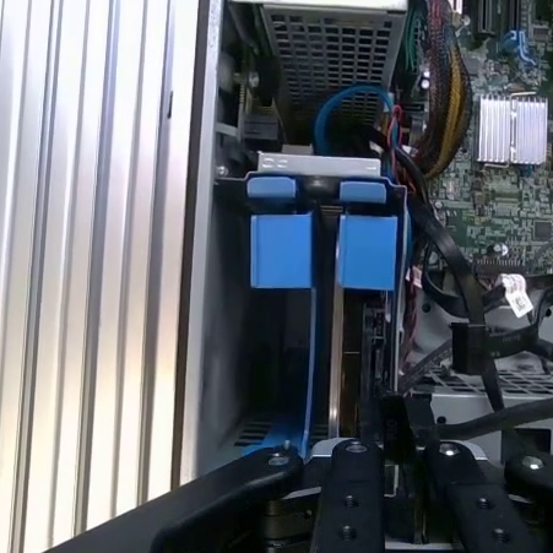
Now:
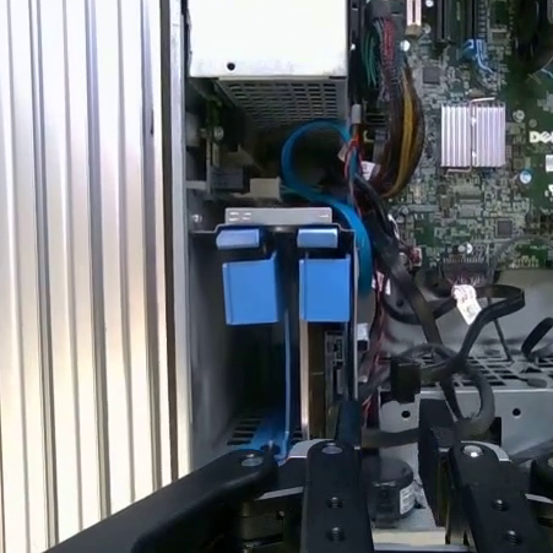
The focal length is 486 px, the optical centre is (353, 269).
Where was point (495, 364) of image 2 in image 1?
[534, 377]
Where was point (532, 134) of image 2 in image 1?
out of view
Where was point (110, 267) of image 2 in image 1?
[112, 255]
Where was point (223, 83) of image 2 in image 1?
[267, 14]
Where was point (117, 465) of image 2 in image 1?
[98, 478]
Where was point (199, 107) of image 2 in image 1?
[235, 48]
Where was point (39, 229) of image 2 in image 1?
[39, 210]
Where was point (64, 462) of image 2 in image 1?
[38, 473]
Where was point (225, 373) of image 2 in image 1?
[235, 363]
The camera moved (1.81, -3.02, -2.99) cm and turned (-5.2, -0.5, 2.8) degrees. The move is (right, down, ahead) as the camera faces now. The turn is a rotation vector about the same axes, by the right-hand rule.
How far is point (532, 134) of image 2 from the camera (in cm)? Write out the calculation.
Match in image 1: out of view, so can't triangulate
Depth: about 33.2 cm
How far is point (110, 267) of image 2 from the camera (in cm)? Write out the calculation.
Match in image 1: (112, 255)
Lens distortion: small
With the camera's turn undone = (112, 255) rotated by (5.2, 0.5, -2.8) degrees = (114, 223)
Disparity in y = 223 - 267 = -44 px
Pixels from centre = 223 - 269 = -46 px
Depth = (focal length * move down - pixels from centre * move ahead) / disparity = (486 * (-3.02) - (-46) * (-2.99)) / (-44) = (-1467.72 - 137.54) / (-44) = -1605.26 / (-44) = 36.5 cm
